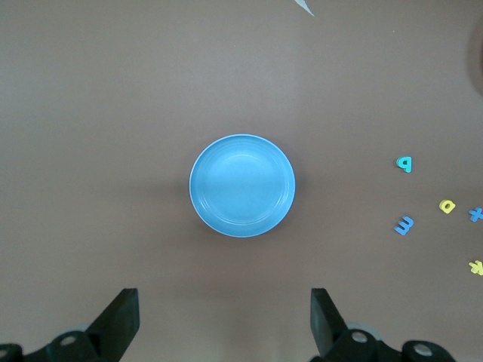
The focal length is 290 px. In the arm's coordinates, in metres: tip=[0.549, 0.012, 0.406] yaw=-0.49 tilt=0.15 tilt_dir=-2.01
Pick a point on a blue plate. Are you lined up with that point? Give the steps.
Blue plate: pixel (242, 179)
Spot straight below the gripper: (236, 167)
Offset right in the image ≈ 0.011 m
Offset up in the image ≈ -0.023 m
Image right, in the arm's axes = (cos(yaw), sin(yaw)) = (cos(-0.49), sin(-0.49)) = (0.882, -0.471)
Image up, in the arm's axes = (-sin(yaw), cos(yaw)) = (0.471, 0.882)
Move = offset right × image right + offset up × image up = 0.011 × (0.882, -0.471) + (-0.023) × (0.471, 0.882) = (-0.001, -0.025) m
New position = tip + move = (0.549, 0.012) + (-0.001, -0.025) = (0.548, -0.013) m
Distance to move = √((-0.001)² + (-0.025)²) = 0.025 m
Lined up (within 0.02 m)? 0.025 ≥ 0.02, so no
